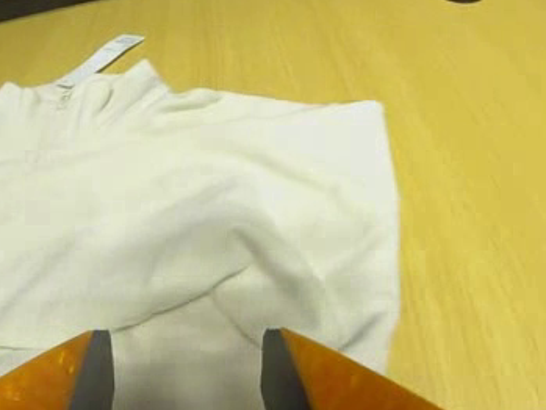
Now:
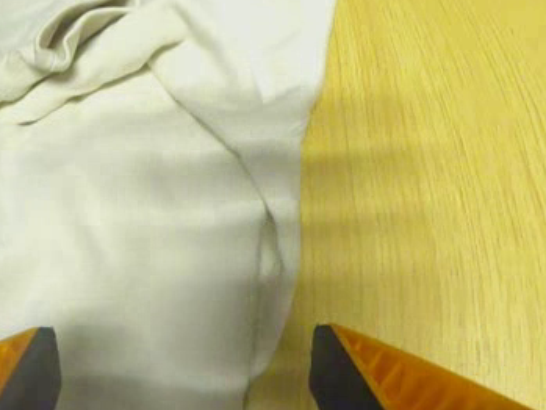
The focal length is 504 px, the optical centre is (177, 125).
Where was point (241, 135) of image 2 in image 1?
hidden
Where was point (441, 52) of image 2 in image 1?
[507, 246]
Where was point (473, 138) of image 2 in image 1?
[544, 338]
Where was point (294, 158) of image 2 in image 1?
hidden
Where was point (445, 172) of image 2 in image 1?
[521, 379]
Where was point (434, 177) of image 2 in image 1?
[512, 386]
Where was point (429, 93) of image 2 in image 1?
[501, 296]
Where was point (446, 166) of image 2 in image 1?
[523, 373]
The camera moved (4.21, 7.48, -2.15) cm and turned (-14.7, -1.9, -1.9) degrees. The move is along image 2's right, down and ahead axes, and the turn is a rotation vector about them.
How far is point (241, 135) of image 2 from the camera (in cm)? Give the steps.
In image 1: hidden, so can't triangulate
Estimated depth ≈ 25.7 cm
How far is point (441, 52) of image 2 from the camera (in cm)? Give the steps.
In image 1: (507, 246)
Lens distortion: too large to triangulate
Estimated depth ≈ 27.7 cm
